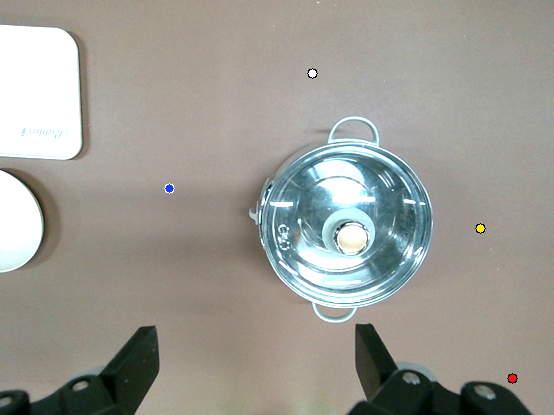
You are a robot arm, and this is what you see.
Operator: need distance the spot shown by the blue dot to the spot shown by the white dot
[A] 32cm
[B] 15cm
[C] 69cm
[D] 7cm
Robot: [A]
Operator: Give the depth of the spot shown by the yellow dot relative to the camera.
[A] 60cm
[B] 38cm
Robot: [A]
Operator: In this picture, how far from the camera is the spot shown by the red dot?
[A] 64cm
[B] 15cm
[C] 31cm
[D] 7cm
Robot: [A]
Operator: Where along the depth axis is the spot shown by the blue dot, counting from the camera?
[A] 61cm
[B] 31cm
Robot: [A]
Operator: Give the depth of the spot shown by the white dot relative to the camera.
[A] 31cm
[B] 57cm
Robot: [B]
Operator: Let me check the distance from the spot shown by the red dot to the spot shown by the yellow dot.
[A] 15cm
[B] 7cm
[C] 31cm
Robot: [C]
